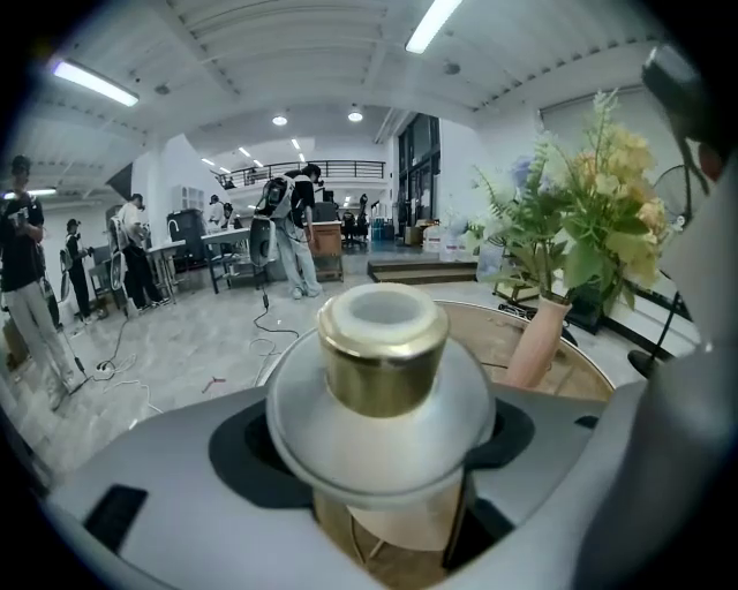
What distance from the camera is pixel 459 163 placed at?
2731 mm

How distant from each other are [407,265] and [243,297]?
6.852ft

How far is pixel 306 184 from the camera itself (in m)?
1.380

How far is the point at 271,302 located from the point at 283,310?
0.897ft

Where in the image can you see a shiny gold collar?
(382,370)

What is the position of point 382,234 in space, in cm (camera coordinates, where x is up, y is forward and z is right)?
(229.7, 656.4, 41.0)

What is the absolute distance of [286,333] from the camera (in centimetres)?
110.4

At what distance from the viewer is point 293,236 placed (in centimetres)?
156.8

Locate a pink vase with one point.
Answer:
(537, 341)

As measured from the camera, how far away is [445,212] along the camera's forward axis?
3.491 meters

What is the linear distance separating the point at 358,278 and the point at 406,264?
0.699 meters

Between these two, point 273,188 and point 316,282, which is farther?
point 316,282

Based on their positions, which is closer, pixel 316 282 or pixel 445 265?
pixel 316 282

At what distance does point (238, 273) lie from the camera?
204.6 cm

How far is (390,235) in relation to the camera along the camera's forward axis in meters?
6.498

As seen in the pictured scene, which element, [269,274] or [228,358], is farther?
[269,274]

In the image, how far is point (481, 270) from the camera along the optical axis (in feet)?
7.049

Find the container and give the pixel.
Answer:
(379, 455)

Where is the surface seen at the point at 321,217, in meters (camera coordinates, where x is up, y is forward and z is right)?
(1.071, 2.277, -0.709)

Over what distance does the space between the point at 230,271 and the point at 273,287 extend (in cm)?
76.0
